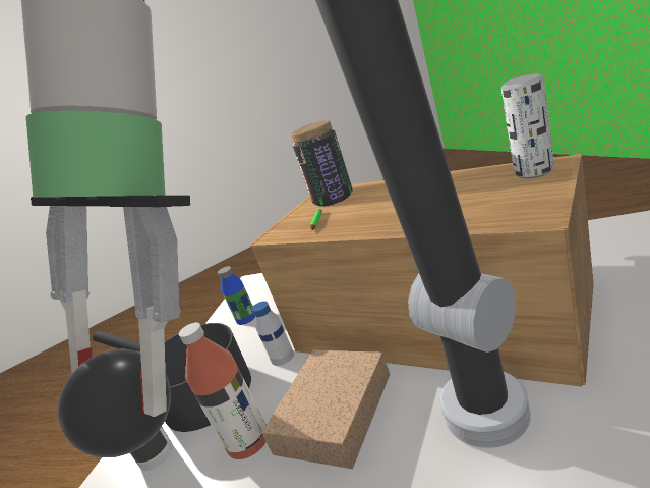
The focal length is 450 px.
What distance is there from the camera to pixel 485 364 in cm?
52.1

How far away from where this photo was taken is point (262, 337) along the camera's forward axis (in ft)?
2.640

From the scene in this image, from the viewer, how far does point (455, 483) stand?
0.522 meters

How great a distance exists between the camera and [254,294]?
111.3 cm

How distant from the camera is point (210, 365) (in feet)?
1.971

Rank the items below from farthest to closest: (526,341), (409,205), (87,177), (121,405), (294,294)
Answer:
(294,294) → (526,341) → (409,205) → (121,405) → (87,177)

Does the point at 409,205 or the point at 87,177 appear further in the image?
the point at 409,205

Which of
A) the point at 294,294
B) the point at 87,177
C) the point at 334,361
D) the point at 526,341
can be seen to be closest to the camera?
the point at 87,177

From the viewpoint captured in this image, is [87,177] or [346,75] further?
[346,75]

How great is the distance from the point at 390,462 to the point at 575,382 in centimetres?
26.0

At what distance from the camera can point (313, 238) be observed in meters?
0.699

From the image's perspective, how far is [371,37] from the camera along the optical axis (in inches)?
14.16

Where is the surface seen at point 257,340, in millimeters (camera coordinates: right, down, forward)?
(-137, 197, 923)

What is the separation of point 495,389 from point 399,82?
1.227 feet

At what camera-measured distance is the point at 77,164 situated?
243 millimetres

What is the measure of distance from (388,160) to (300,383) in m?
0.409

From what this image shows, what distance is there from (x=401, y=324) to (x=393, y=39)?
1.418ft

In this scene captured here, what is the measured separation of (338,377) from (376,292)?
0.138 metres

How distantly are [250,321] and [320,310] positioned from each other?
0.299m

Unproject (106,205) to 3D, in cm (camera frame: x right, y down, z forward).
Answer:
(-12.6, -2.2, 26.2)

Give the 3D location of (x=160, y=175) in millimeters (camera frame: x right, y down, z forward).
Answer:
(-101, -42, 279)

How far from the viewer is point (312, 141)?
76.6cm
